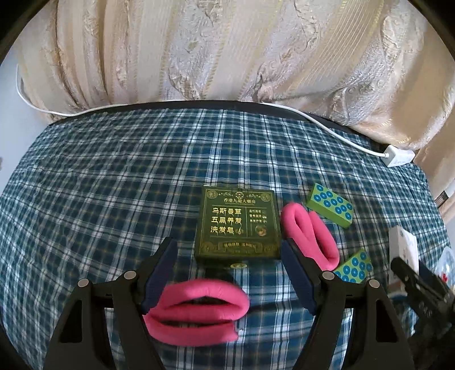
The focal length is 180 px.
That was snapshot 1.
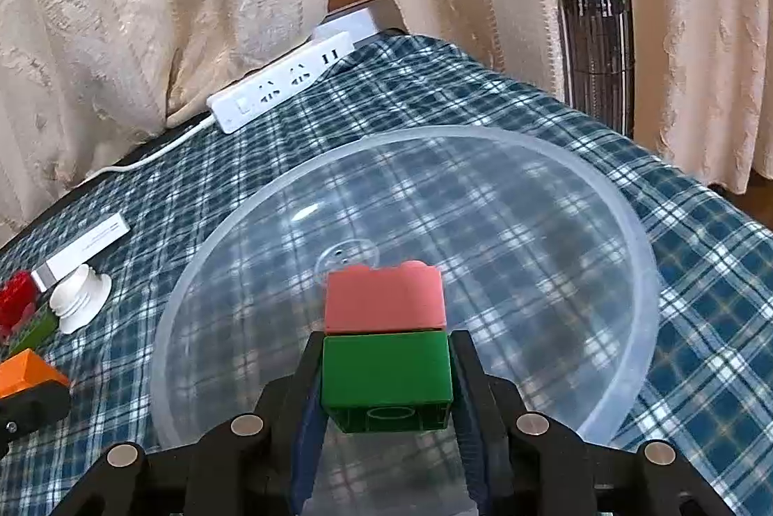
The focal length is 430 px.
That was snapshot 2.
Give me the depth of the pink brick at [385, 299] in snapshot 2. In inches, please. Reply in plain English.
The pink brick at [385, 299] in snapshot 2 sits about 4.4in away.
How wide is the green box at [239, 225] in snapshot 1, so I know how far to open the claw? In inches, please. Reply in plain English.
2.5in or so.
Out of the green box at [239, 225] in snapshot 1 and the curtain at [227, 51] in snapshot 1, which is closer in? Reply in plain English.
The nearer one is the green box.
